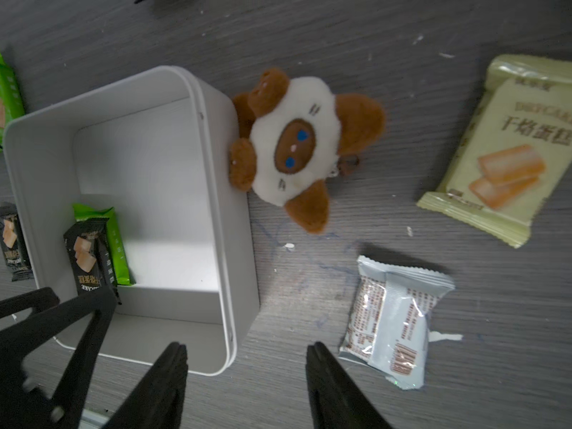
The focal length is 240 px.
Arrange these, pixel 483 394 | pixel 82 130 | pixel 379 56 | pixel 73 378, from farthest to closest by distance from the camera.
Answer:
pixel 82 130
pixel 483 394
pixel 379 56
pixel 73 378

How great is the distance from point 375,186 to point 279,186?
0.067 metres

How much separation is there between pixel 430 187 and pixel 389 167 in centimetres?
2.7

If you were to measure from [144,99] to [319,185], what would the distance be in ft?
0.468

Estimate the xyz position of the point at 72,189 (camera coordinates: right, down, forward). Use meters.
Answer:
(-0.209, -0.023, 0.210)

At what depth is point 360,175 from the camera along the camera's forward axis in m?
0.173

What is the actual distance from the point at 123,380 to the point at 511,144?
402 millimetres

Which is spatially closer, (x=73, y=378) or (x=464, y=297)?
(x=73, y=378)

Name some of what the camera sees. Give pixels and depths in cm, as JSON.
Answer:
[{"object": "brown-and-white plush toy", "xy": [291, 141], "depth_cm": 14.2}, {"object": "black cookie packet", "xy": [87, 256], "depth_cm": 19.6}]

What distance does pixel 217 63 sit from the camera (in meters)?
0.181

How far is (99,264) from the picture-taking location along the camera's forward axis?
0.642 feet

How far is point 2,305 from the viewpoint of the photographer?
0.127m

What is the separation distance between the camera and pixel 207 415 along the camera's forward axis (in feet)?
0.807

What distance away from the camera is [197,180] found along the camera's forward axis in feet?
0.645

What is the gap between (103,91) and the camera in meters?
0.137

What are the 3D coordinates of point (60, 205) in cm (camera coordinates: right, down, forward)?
(-20.9, -0.8, 19.6)

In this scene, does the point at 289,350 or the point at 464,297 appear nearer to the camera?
the point at 464,297

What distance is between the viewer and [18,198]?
16.6 cm
